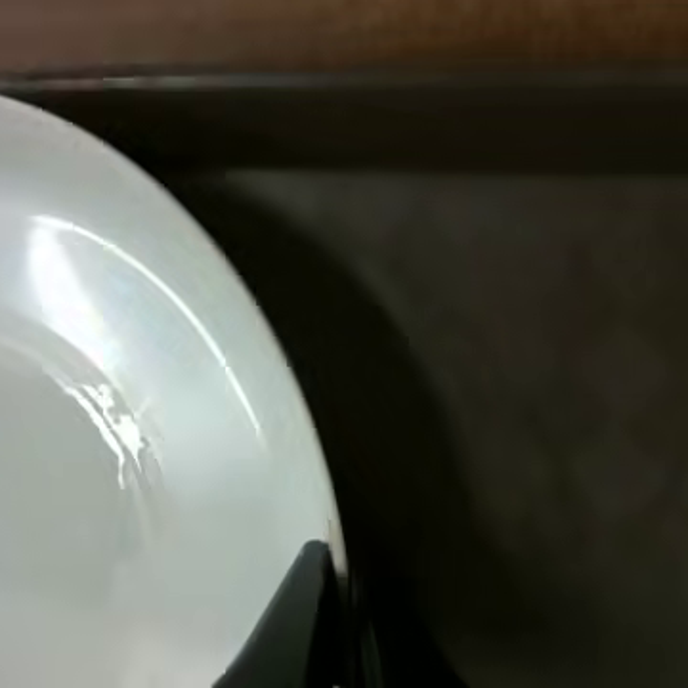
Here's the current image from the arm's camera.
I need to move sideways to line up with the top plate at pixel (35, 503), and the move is 60 mm to the left.
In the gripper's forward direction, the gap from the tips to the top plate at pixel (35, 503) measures 24 mm.
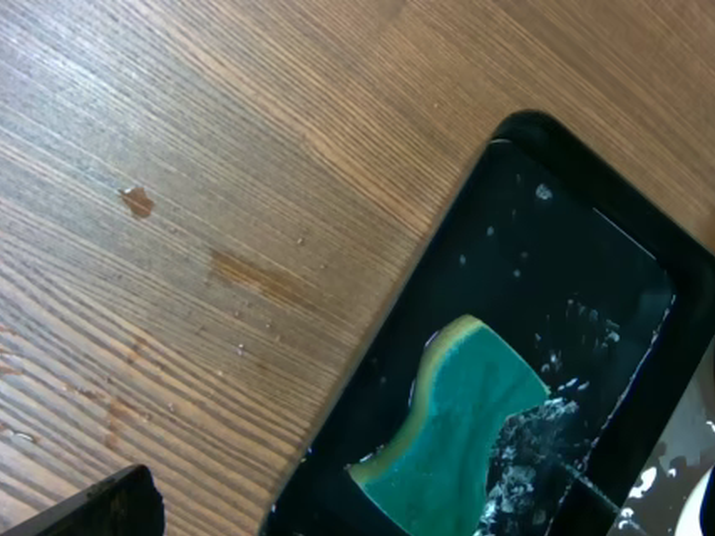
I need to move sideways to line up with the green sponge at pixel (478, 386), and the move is 27 mm to the right.
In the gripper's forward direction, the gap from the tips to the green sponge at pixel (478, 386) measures 196 mm.
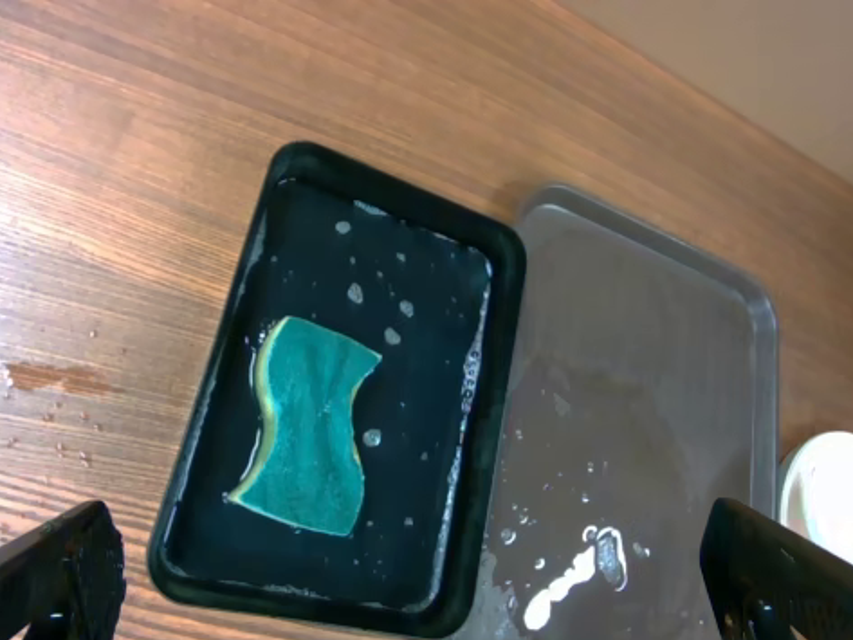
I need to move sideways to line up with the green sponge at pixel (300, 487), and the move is 62 mm to the left.
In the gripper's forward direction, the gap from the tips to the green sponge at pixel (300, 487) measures 183 mm.
